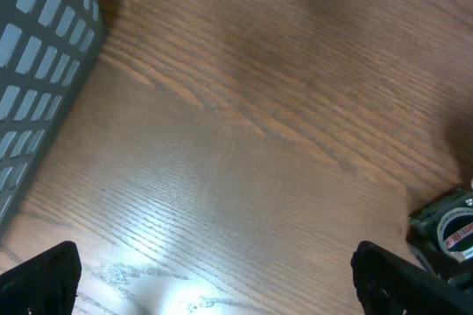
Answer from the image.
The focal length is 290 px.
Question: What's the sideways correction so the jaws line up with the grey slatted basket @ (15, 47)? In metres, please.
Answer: 0.12 metres left

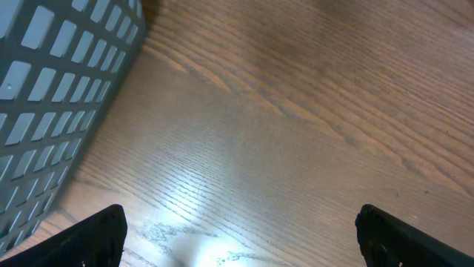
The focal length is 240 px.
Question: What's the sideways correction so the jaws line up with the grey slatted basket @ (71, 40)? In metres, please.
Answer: 0.12 metres left

